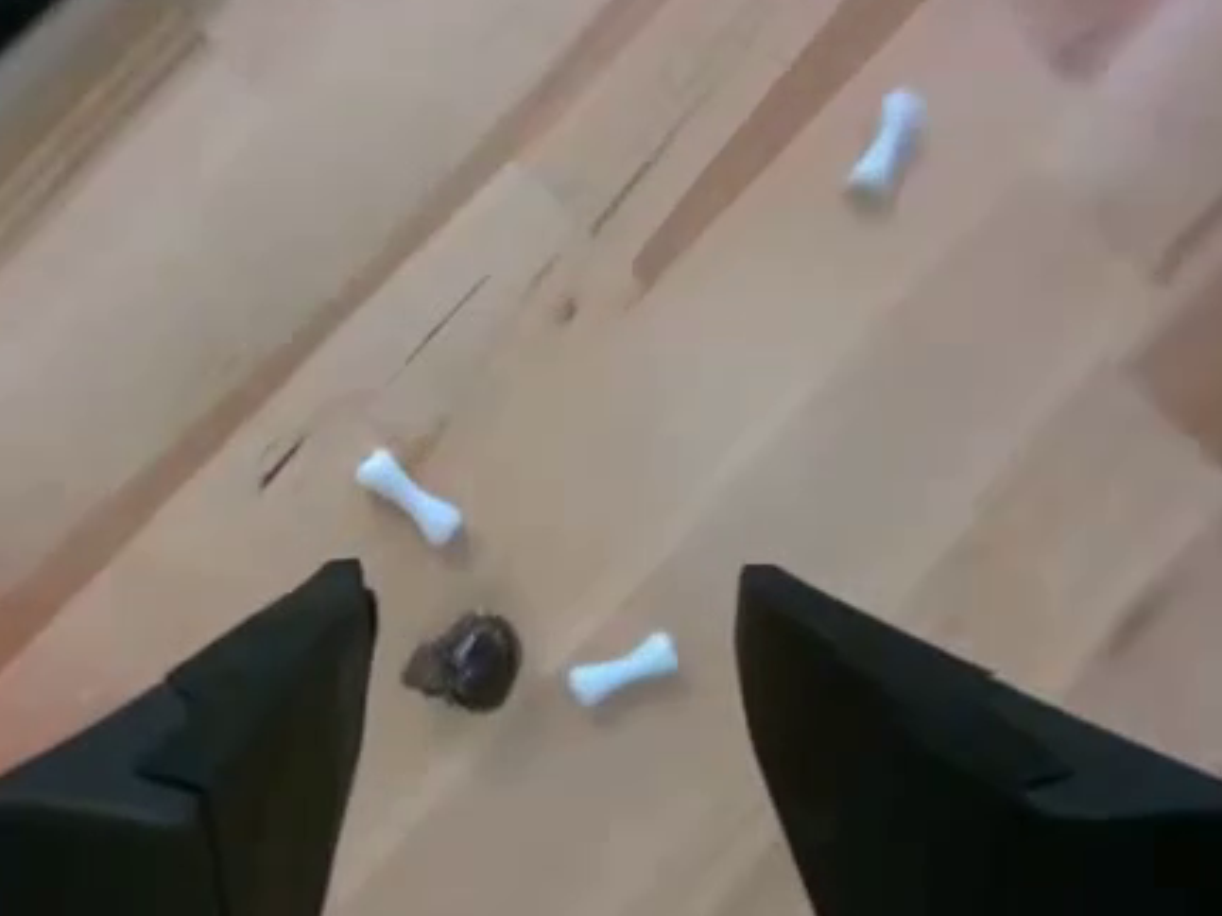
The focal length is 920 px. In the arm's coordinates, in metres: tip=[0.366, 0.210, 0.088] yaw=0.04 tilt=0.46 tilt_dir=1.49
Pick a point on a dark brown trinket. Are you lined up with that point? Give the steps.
Dark brown trinket: at (469, 662)
Going straight down, the gripper lands at: (500, 586)
Error right in the image ~ -0.007 m
Error up in the image ~ -0.016 m
Image right, in the arm's axes = (cos(yaw), sin(yaw)) = (cos(0.04), sin(0.04)) = (0.999, 0.040)
Image up, in the arm's axes = (-sin(yaw), cos(yaw)) = (-0.040, 0.999)
Move = error right * image right + error up * image up = -0.007 * (0.999, 0.040) + (-0.016) * (-0.040, 0.999) = (-0.006, -0.016) m
Goal = tip + move = (0.366, 0.210) + (-0.006, -0.016) = (0.360, 0.194) m
Length of the move = sqrt((-0.006)**2 + (-0.016)**2) = 0.017 m
Lined up (within 0.02 m)? 0.017 < 0.02, so yes
